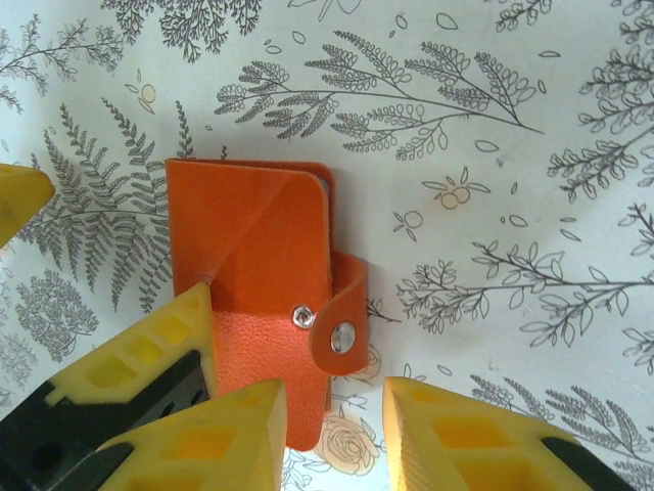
- Check whether the distance from the camera to the white tablecloth at 491,154 is below 260 mm. True or false?
- True.
- Check whether the distance from the camera to point 171,345 is below 70 mm. True or false?
- False.
- Check whether the distance from the camera to point 375,198 is below 61 mm. True or false?
- False.
- Check whether the distance from the camera to point 392,333 is below 70 mm. True or false?
- False.
- Check whether the distance from the camera to point 165,441 is below 130 mm. True or false?
- True.
- Check whether the distance from the camera to point 271,440 is below 100 mm. True or false?
- True.
- Which is further into the scene, point 179,333 or point 171,270?
- As for point 179,333 and point 171,270, the farther away is point 171,270.
